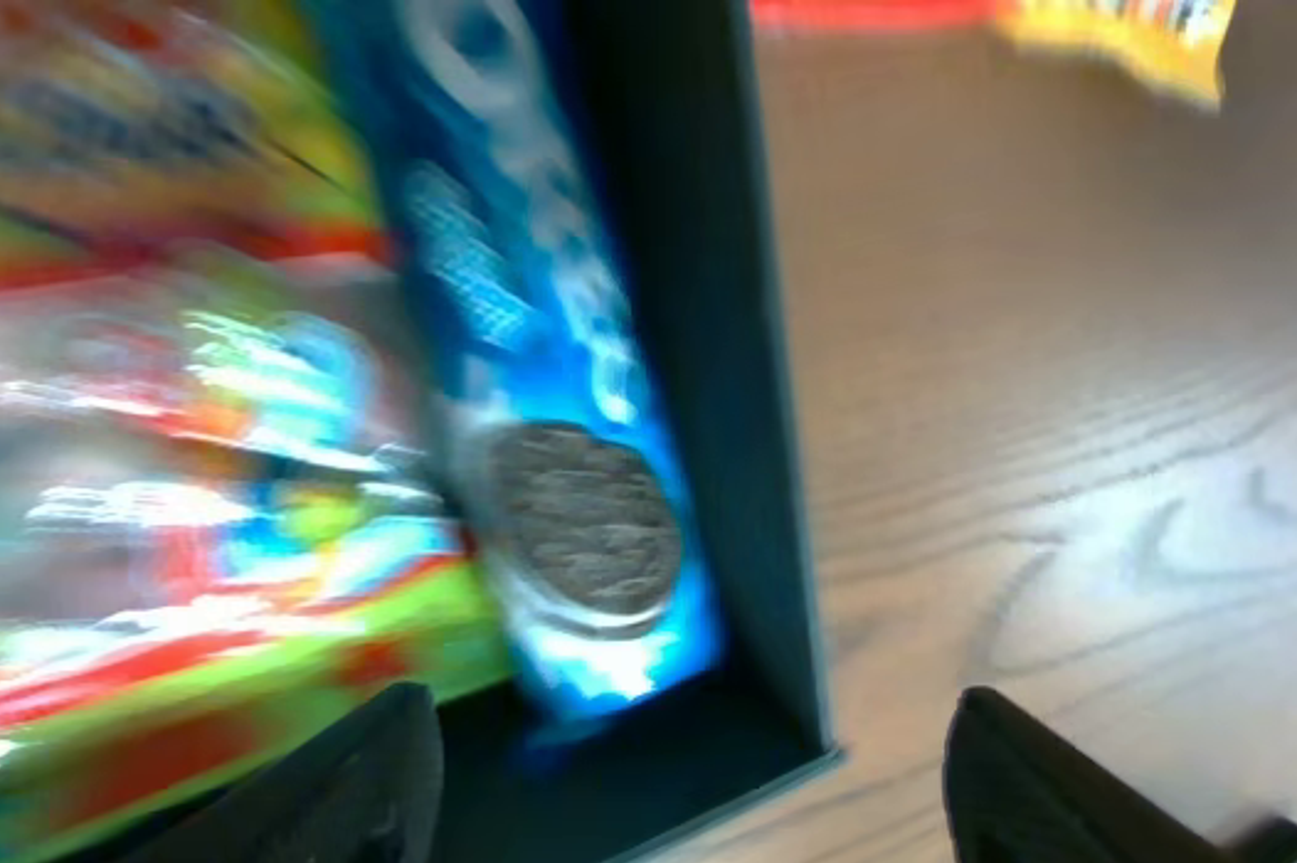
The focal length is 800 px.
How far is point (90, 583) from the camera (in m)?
0.141
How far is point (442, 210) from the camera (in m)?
0.143
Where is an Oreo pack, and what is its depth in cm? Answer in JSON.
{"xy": [558, 452], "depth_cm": 15.1}
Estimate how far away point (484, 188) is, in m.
0.141
